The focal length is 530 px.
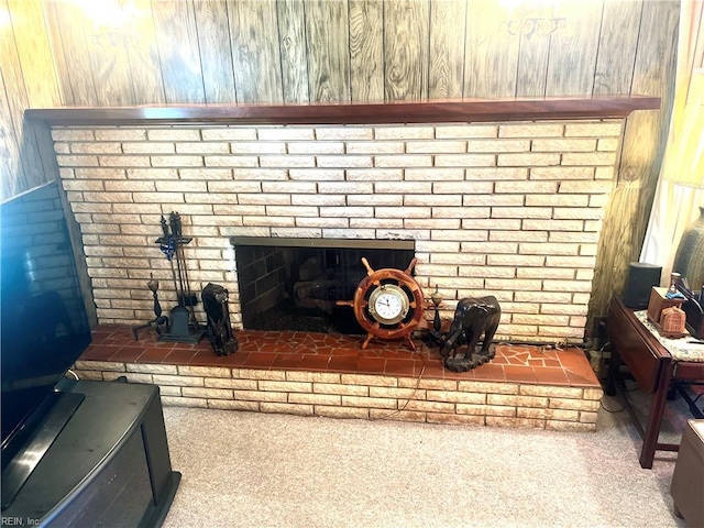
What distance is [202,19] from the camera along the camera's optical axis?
8.03 ft

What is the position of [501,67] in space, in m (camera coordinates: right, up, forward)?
(0.66, 0.87, 2.36)

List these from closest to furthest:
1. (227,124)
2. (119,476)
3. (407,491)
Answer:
(119,476) < (407,491) < (227,124)

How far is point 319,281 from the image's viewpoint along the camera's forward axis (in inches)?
110

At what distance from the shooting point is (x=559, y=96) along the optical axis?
92.7 inches

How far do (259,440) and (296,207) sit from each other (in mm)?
1111

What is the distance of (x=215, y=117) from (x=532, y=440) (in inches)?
80.0

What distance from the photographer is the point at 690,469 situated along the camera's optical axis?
73.4 inches

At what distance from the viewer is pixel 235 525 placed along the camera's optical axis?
1.98 m

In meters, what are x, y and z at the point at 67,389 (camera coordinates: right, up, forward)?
(-1.07, -0.47, 2.00)

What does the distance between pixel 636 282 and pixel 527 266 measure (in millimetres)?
482

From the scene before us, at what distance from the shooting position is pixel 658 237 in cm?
250

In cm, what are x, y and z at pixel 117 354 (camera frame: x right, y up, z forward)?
(-120, -46, 271)

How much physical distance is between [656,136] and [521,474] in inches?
63.9

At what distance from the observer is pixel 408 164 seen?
2.45 m

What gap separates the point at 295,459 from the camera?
231 cm

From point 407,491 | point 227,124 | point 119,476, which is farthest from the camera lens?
point 227,124

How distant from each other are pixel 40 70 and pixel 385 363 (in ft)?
7.05

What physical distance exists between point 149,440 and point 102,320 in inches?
50.1

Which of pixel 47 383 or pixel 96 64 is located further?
pixel 96 64

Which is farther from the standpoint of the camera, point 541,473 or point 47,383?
point 541,473

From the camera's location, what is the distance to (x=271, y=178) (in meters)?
2.57

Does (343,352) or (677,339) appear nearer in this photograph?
(677,339)
